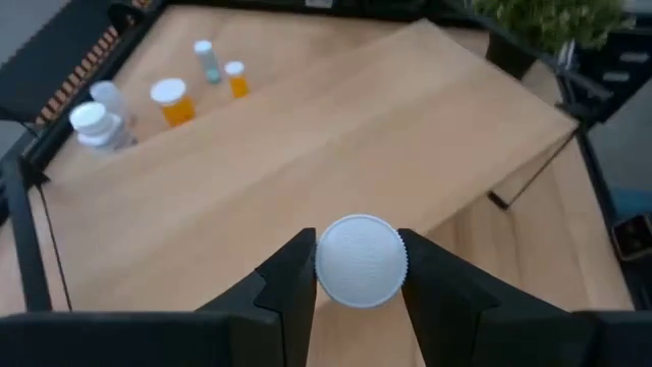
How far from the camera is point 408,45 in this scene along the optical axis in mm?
347

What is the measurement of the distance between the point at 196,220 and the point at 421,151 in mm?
181

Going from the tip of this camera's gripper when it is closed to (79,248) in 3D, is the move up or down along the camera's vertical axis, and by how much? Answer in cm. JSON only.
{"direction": "down", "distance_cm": 2.3}

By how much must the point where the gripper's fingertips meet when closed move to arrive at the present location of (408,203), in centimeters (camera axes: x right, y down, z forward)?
(4.8, -0.7, 13.2)

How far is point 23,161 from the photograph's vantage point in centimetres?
22.9

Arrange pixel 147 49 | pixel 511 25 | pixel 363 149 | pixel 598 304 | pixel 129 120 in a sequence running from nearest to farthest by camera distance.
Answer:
pixel 363 149 → pixel 598 304 → pixel 511 25 → pixel 129 120 → pixel 147 49

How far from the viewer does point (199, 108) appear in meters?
0.499

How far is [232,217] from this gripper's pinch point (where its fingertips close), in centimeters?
14.9

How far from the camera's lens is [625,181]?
531 mm

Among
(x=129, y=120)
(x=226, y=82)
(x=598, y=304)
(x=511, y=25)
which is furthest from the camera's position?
(x=226, y=82)

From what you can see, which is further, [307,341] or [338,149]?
[338,149]

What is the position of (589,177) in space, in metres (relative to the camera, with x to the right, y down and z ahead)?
(0.347, -0.011, 0.433)

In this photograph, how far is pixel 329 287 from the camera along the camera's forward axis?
0.087m

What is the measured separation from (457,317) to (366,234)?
1.24 inches

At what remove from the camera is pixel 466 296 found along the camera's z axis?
6.3 centimetres

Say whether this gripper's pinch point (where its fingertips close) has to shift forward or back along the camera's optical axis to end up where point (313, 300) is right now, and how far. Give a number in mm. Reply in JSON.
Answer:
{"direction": "back", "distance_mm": 18}

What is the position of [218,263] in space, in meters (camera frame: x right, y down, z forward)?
(-0.073, 0.051, 0.217)

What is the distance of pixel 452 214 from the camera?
23.8 cm

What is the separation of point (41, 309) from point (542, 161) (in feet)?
1.747

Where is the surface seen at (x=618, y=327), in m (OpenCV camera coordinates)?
(0.030, 0.015, 0.034)

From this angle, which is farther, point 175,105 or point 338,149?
point 175,105

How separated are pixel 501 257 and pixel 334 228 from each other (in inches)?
13.82

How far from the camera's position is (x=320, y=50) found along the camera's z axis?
576 millimetres

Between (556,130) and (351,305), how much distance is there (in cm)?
28.5

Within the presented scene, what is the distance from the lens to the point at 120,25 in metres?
0.614

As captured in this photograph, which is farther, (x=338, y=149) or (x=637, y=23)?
(x=637, y=23)

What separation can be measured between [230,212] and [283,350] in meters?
0.187
